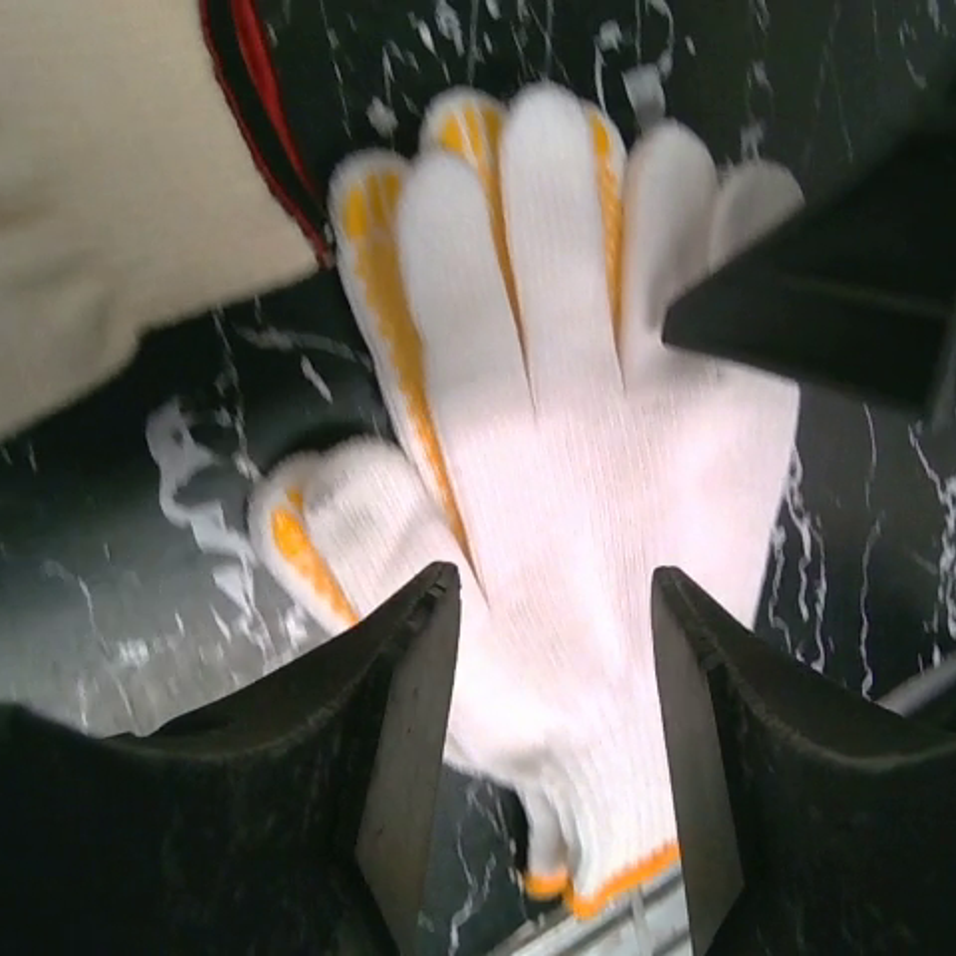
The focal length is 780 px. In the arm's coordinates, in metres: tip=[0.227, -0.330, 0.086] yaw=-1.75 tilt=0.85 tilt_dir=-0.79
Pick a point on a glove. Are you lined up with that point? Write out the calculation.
Glove: pixel (576, 457)
Spot straight below the gripper: (419, 514)
Gap right in the picture ≈ 0.045 m
Gap up in the picture ≈ 0.011 m
Picture right, in the arm's axes = (cos(yaw), sin(yaw)) = (cos(-1.75), sin(-1.75)) = (-0.178, -0.984)
Picture up, in the arm's axes = (-sin(yaw), cos(yaw)) = (0.984, -0.178)
Move = gap right × picture right + gap up × picture up = 0.045 × (-0.178, -0.984) + 0.011 × (0.984, -0.178) = (0.003, -0.046) m
Goal = tip + move = (0.227, -0.330) + (0.003, -0.046) = (0.230, -0.376) m
Length of the move = √(0.003² + (-0.046)²) = 0.046 m
Lined up (within 0.02 m)? 0.046 ≥ 0.02, so no
